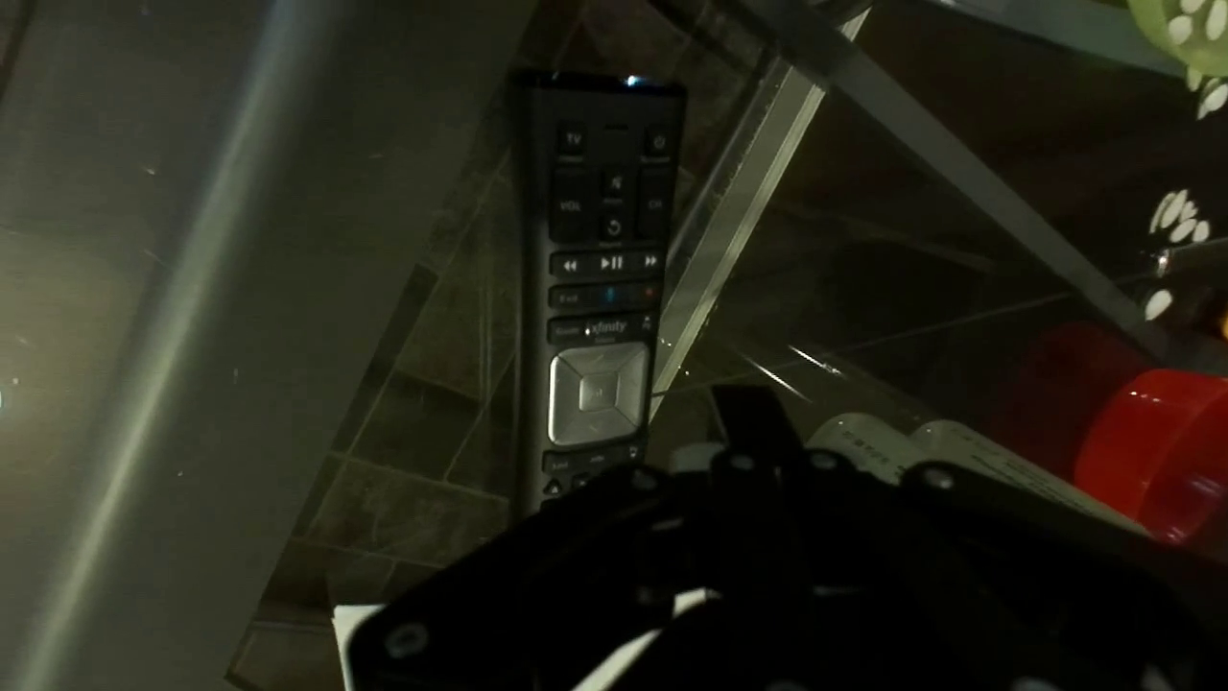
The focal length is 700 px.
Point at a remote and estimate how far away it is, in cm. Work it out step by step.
Position in the image: (597, 287)
Edge pixels: (520, 294), (661, 294)
Size in the image = 661 - 520 = 141 px
Actual size: about 4.3 cm
Distance = focal length * actual size / size in the image = 700 * 4.3 / 141 = 21.3 cm
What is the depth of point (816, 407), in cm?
33.6
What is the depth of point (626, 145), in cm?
19.8
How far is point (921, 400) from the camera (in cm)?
36.7
